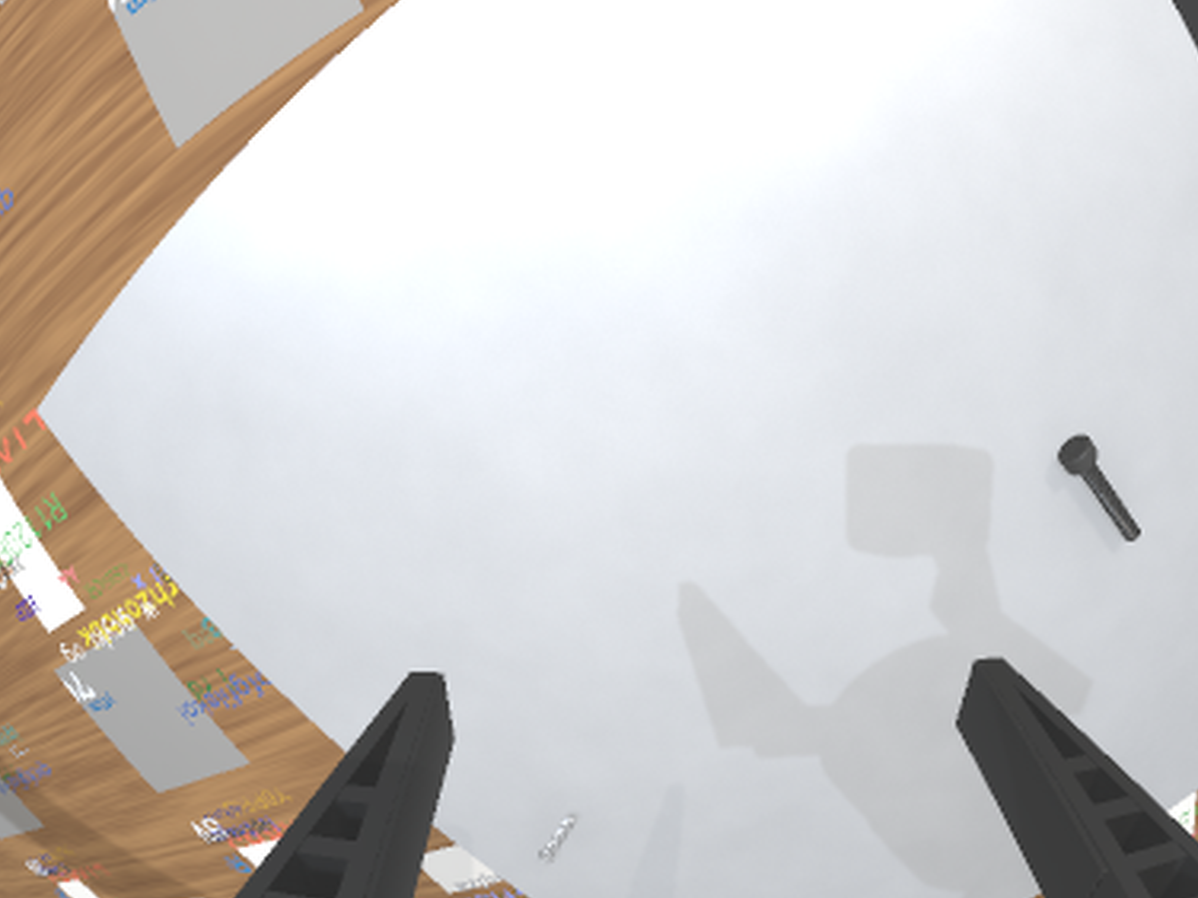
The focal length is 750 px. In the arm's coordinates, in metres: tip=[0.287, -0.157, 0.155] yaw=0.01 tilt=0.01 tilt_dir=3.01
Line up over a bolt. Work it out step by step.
Bolt: pixel (1081, 460)
Going straight down, the gripper lands at: (674, 425)
Gap right in the picture ≈ 0.115 m
Gap up in the picture ≈ -0.005 m
Picture right, in the arm's axes = (cos(yaw), sin(yaw)) = (cos(0.01), sin(0.01)) = (1.000, 0.010)
Picture up, in the arm's axes = (-sin(yaw), cos(yaw)) = (-0.010, 1.000)
Move = gap right * picture right + gap up * picture up = 0.115 * (1.000, 0.010) + (-0.005) * (-0.010, 1.000) = (0.115, -0.004) m
Target = tip + move = (0.287, -0.157) + (0.115, -0.004) = (0.402, -0.161) m
Distance to move = sqrt(0.115^2 + (-0.004)^2) = 0.115 m
Already lined up (within 0.02 m)? 0.115 >= 0.02, so no
